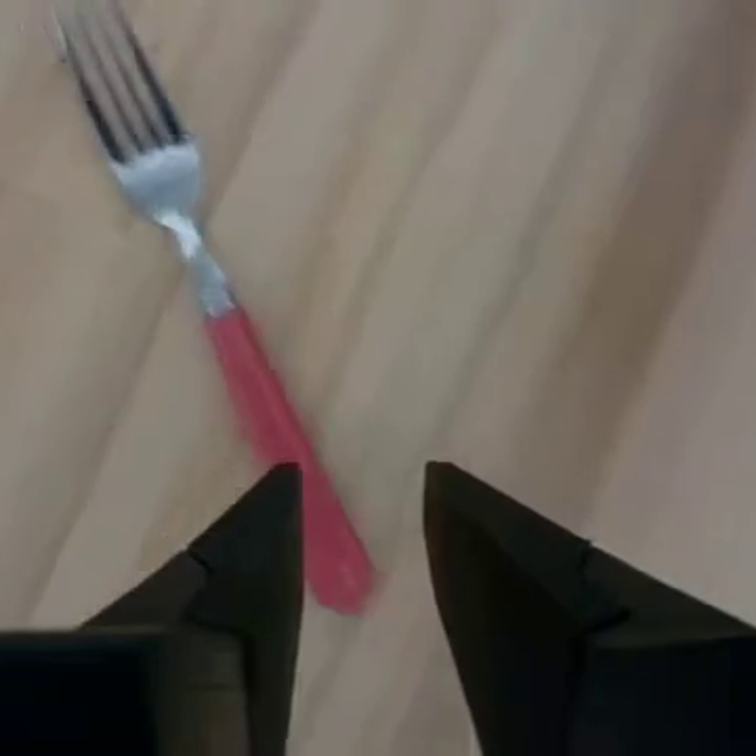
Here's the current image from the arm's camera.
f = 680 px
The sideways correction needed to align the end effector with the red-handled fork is 0.06 m left.
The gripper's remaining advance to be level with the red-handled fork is 0.12 m.
